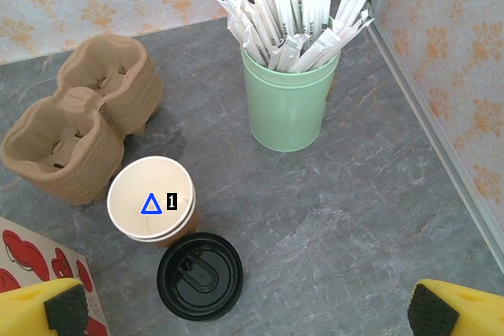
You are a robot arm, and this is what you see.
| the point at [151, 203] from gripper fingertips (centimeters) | 33.4 |
